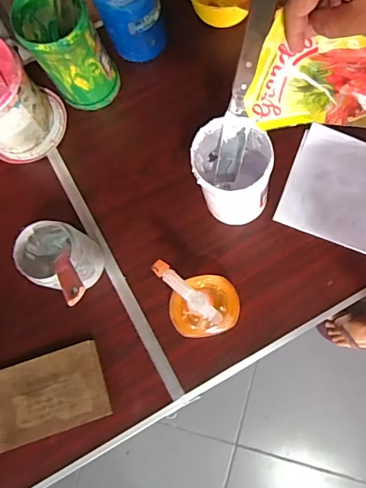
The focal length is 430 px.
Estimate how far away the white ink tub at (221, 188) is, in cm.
57.1
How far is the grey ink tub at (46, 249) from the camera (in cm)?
58.2
